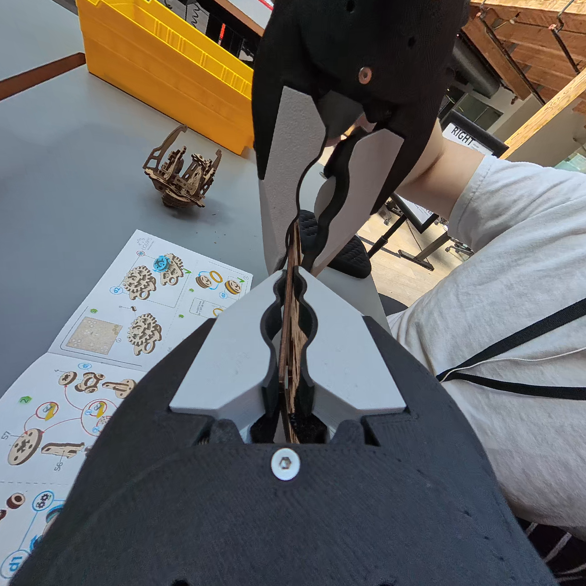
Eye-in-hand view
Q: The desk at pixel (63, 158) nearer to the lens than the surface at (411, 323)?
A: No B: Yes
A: B
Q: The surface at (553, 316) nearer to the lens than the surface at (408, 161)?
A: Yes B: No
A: B
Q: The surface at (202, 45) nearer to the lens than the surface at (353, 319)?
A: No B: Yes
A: A
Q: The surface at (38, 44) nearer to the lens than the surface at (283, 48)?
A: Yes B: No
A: B
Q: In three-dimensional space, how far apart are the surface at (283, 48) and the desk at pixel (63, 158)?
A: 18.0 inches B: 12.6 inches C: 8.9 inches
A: B
